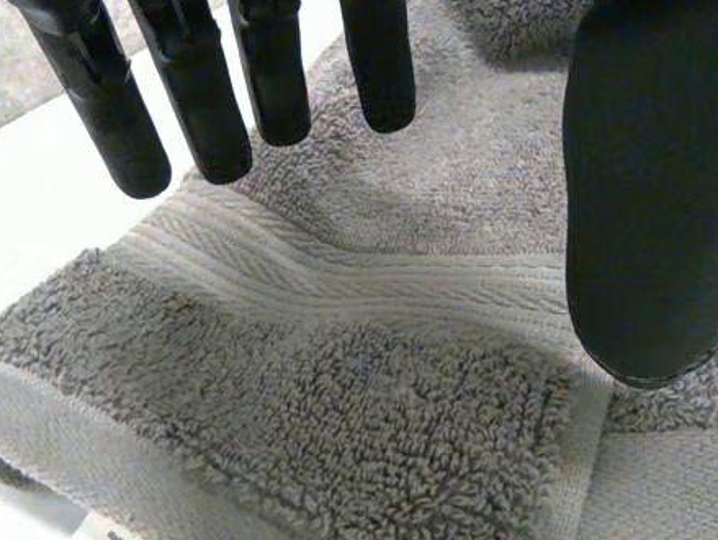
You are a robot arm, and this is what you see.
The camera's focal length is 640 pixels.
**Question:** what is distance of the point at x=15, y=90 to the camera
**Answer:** ~0.593 m.

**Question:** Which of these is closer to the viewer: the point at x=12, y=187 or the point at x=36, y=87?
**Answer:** The point at x=12, y=187.

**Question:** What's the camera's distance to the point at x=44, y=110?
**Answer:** ~0.588 m.

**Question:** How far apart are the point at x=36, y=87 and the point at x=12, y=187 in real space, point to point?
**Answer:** ~0.181 m.

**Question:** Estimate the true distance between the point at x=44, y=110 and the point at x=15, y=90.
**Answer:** ~0.035 m.

